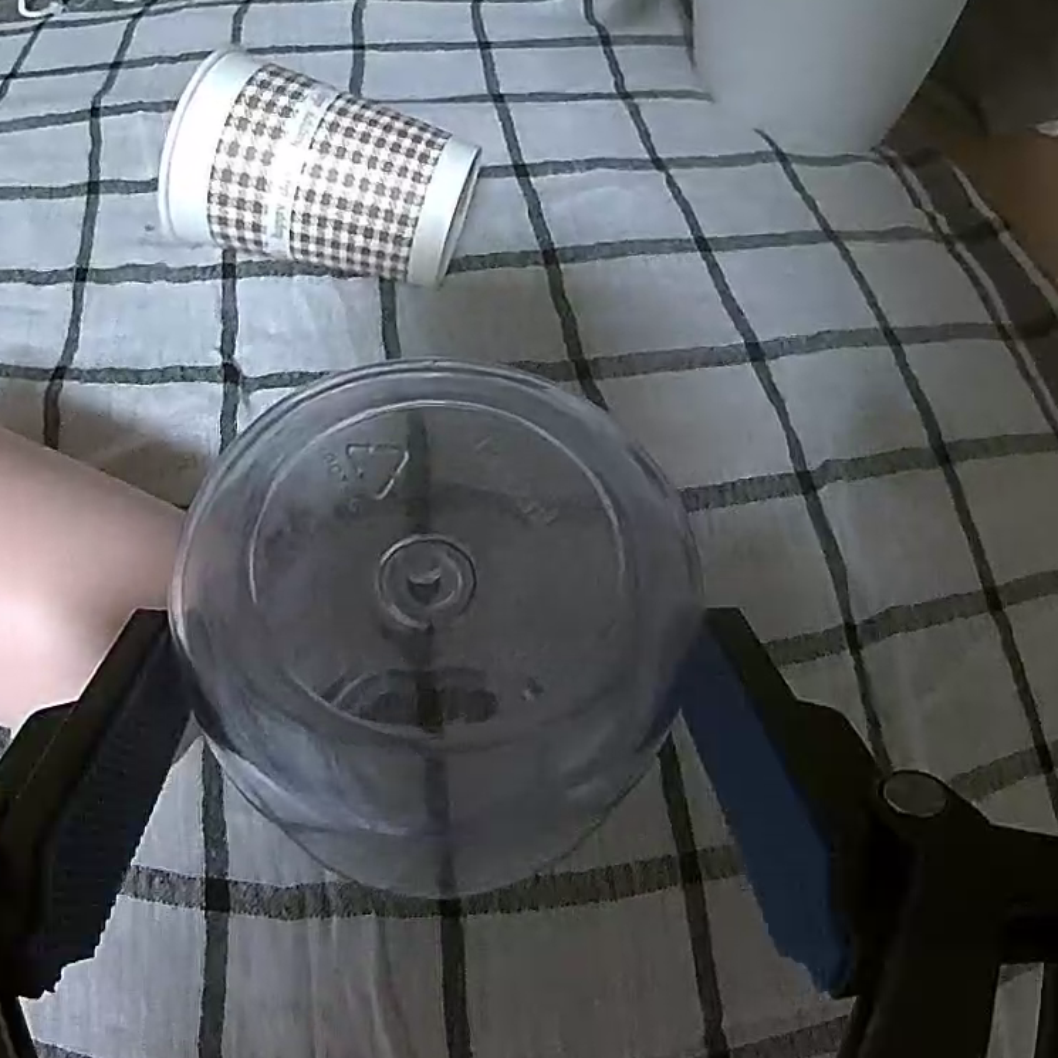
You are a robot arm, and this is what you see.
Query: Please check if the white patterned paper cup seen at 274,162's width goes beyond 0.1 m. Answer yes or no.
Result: no
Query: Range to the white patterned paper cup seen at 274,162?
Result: roughly 261 mm
